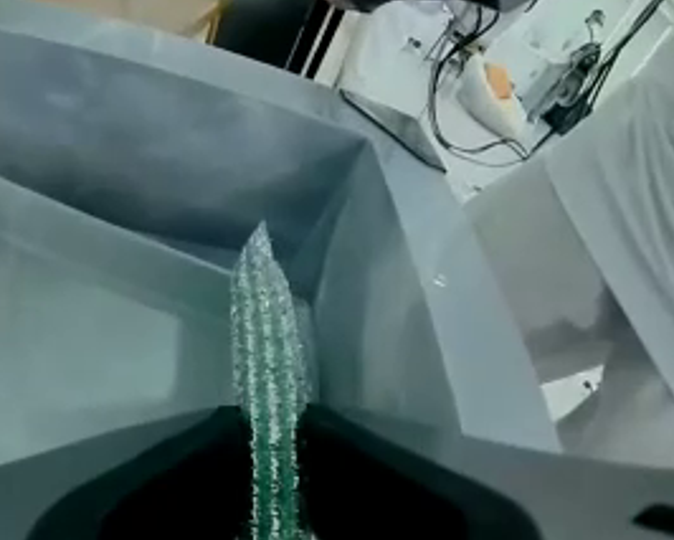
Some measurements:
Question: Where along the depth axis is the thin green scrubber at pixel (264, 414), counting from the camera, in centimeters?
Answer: 10.6 centimeters

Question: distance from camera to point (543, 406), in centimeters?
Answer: 13.7 centimeters

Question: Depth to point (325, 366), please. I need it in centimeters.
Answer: 20.5 centimeters

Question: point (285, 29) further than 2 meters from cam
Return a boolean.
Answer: false

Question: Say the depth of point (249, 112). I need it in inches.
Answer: 7.2 inches

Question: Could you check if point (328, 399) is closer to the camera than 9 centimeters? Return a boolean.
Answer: false

